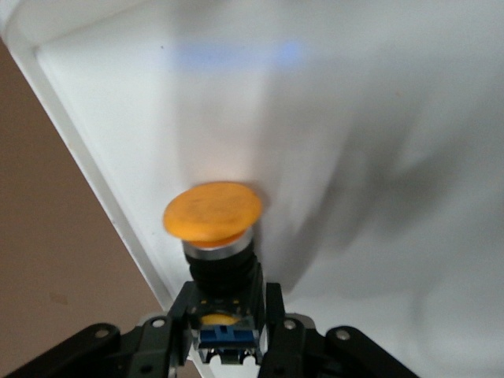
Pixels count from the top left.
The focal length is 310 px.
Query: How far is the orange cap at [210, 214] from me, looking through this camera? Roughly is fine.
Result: Roughly 12 cm.
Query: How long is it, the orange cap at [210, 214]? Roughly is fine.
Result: Roughly 4 cm.
